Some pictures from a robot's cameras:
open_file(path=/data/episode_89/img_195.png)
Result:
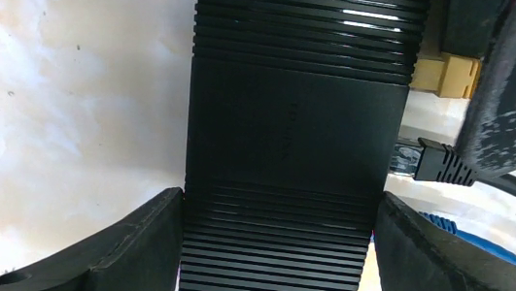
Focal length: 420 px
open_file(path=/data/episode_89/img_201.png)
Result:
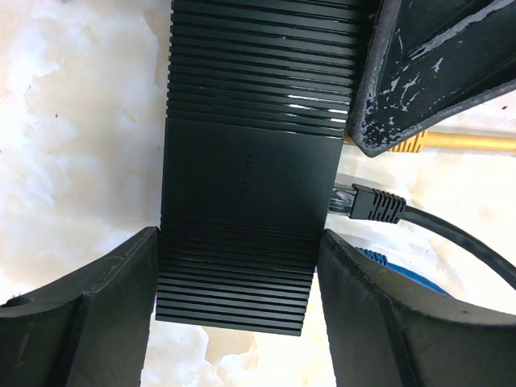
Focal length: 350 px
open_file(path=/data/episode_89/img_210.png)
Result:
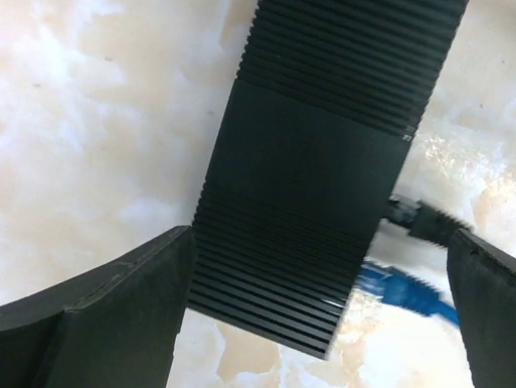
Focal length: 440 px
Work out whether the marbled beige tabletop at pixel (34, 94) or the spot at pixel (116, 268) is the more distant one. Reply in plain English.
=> Comparing how far the marbled beige tabletop at pixel (34, 94) and the spot at pixel (116, 268) are from the camera, the farther is the marbled beige tabletop at pixel (34, 94).
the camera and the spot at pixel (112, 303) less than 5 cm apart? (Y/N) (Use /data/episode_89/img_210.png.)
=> N
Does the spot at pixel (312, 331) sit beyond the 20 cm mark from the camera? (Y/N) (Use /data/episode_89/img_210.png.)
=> N
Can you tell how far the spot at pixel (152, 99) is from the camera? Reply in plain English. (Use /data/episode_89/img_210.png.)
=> The estimated depth of the spot at pixel (152, 99) from the camera is 18.4 cm.
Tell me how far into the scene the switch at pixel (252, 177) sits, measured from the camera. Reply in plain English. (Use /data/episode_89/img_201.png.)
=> The camera is separated from the switch at pixel (252, 177) by 13.0 cm.
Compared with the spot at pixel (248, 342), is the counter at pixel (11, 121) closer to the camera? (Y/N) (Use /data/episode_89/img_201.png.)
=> Y
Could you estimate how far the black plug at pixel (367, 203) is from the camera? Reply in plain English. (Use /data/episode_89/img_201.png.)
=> The estimated depth of the black plug at pixel (367, 203) from the camera is 15.0 cm.
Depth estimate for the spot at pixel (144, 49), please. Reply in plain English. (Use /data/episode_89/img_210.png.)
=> In camera coordinates, the spot at pixel (144, 49) has a depth of 18.0 cm.
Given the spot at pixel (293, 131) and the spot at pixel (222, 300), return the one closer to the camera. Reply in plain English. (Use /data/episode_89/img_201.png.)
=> Of the spot at pixel (293, 131) and the spot at pixel (222, 300), nearest the camera position is the spot at pixel (293, 131).
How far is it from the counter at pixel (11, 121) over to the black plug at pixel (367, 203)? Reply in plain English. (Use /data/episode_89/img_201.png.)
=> The 3D distance between the counter at pixel (11, 121) and the black plug at pixel (367, 203) comes to 15.8 cm.
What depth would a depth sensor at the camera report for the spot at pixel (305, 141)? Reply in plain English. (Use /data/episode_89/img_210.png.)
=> The distance between the lens and the spot at pixel (305, 141) is 15.1 cm.
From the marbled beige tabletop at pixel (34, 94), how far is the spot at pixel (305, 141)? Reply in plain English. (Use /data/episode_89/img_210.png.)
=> The 3D distance between the marbled beige tabletop at pixel (34, 94) and the spot at pixel (305, 141) comes to 11.8 cm.
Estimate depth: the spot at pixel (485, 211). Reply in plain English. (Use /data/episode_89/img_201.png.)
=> Along the camera's viewing axis, the spot at pixel (485, 211) is 17.1 cm out.
